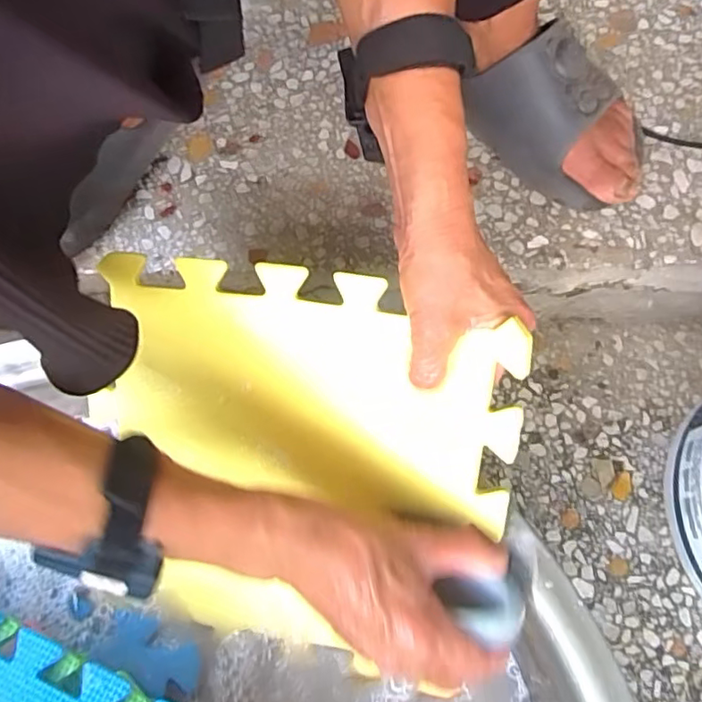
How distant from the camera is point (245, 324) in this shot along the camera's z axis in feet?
1.233

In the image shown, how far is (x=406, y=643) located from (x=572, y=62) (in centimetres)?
41.9

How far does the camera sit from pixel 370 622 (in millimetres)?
300

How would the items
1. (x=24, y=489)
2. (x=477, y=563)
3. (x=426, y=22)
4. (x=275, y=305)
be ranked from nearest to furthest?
(x=24, y=489) < (x=426, y=22) < (x=477, y=563) < (x=275, y=305)

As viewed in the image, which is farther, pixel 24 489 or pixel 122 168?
pixel 122 168

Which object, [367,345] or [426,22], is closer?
[426,22]

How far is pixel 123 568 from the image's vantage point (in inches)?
11.09

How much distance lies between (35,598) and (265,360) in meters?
0.243

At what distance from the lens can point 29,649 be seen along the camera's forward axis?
0.356 metres

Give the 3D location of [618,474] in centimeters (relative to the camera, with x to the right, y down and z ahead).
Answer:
(24.1, 11.1, 52.1)

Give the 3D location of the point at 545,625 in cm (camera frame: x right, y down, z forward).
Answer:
(11.8, 16.6, 35.0)

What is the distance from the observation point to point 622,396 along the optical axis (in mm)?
544

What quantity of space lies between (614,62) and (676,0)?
104mm

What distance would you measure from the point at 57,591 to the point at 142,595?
0.129 metres

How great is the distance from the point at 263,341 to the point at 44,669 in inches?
9.54

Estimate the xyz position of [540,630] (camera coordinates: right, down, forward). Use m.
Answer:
(0.117, 0.172, 0.355)

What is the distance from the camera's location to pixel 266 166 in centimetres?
50.3

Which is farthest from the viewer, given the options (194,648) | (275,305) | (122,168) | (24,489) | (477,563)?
(122,168)

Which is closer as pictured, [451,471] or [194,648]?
[451,471]

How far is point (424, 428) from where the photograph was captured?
13.93 inches

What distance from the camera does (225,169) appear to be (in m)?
0.504

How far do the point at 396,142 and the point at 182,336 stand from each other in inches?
7.23

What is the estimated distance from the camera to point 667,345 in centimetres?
55.7
